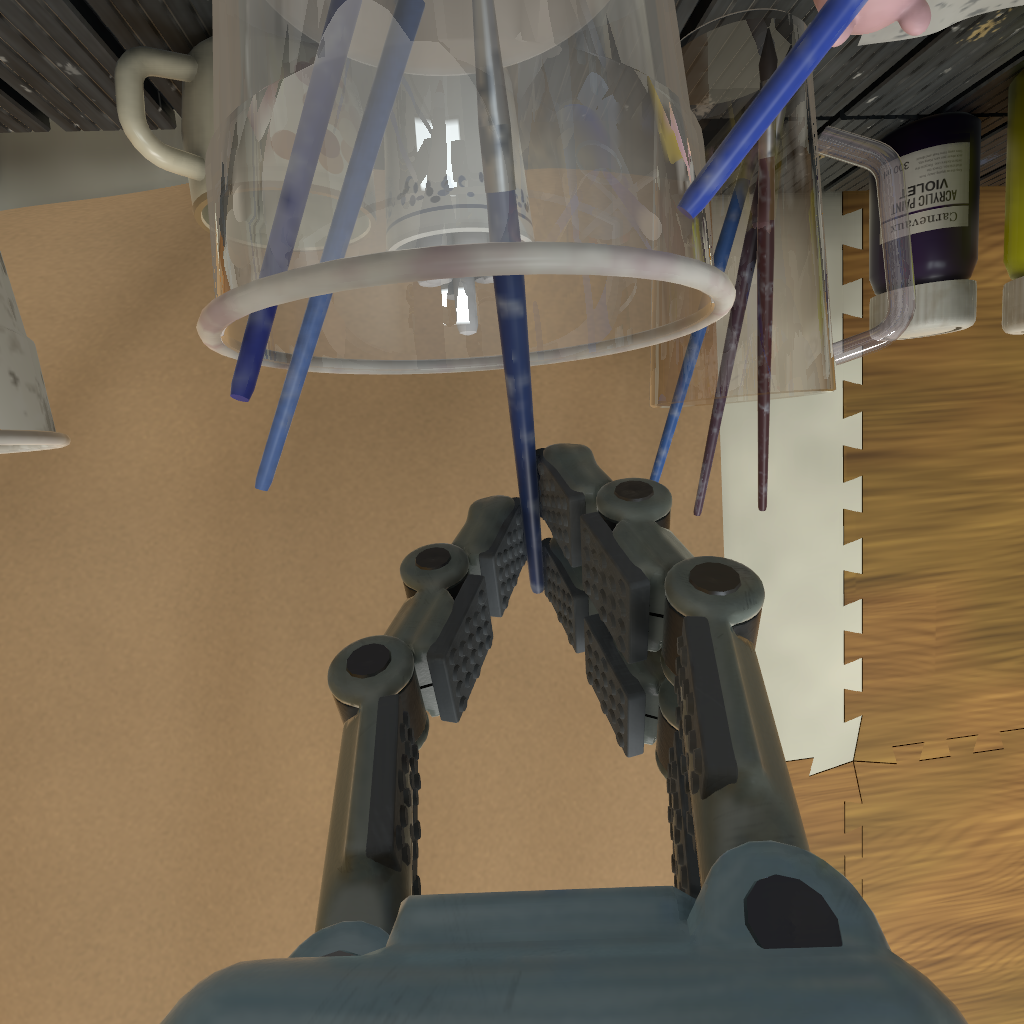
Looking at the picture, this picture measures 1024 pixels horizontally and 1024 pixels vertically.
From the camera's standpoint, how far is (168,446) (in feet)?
1.198

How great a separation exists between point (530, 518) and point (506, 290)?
5.4 centimetres

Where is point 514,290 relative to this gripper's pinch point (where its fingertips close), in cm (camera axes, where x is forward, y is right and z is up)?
(-3.2, -0.5, 5.0)

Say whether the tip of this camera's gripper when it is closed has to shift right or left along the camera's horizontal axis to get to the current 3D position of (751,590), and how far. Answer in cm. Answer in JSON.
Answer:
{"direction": "right", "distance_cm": 3.1}

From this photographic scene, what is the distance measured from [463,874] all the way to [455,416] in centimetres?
32.5

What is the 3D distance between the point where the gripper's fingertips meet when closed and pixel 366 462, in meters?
0.260

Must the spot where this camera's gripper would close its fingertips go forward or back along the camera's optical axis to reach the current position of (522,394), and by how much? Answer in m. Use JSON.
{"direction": "back", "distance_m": 0.021}

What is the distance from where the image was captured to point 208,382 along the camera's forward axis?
360 mm

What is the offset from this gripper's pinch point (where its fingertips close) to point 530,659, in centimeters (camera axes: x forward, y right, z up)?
(27.0, 0.8, -9.9)

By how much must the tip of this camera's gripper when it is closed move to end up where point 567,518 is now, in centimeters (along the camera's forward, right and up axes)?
(-2.4, 0.6, 0.6)

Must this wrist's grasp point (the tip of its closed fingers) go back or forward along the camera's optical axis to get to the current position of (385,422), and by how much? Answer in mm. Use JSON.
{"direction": "forward", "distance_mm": 236}

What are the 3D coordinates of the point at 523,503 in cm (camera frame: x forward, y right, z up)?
(14.1, 0.3, 0.2)

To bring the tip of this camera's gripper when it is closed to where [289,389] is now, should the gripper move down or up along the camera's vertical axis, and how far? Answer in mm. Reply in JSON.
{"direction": "up", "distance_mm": 34}

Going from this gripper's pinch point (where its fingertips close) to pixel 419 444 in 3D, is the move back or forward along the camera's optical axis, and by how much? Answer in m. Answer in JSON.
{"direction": "forward", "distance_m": 0.240}

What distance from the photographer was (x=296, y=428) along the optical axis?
369 millimetres

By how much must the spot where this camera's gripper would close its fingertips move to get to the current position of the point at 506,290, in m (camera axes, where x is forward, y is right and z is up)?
(-0.032, -0.006, 0.050)

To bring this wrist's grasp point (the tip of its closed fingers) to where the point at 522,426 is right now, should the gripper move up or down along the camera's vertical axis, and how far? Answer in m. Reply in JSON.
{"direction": "up", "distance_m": 0.026}

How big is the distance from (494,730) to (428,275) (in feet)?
1.282

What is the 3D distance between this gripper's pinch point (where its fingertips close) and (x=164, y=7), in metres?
0.235

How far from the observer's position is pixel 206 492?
371 millimetres
